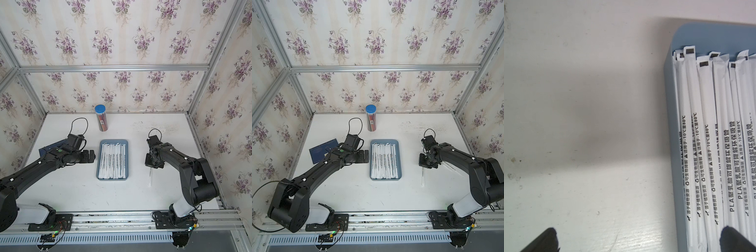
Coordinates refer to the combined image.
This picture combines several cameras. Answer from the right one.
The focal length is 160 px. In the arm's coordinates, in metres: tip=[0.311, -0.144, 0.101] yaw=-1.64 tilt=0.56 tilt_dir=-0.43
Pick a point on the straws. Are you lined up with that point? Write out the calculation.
Straws: at (728, 150)
Where the gripper would land: (625, 195)
Offset right in the image ≈ 0.128 m
Offset up in the image ≈ 0.048 m
Image right, in the arm's axes = (cos(yaw), sin(yaw)) = (cos(-1.64), sin(-1.64)) = (-0.069, -0.998)
Image up, in the arm's axes = (-sin(yaw), cos(yaw)) = (0.998, -0.069)
Move = offset right × image right + offset up × image up = 0.128 × (-0.069, -0.998) + 0.048 × (0.998, -0.069) = (0.039, -0.131) m
Target = tip + move = (0.311, -0.144) + (0.039, -0.131) = (0.350, -0.275) m
Distance to move = √(0.039² + (-0.131)²) = 0.137 m
Lined up (within 0.02 m)? 0.137 ≥ 0.02, so no
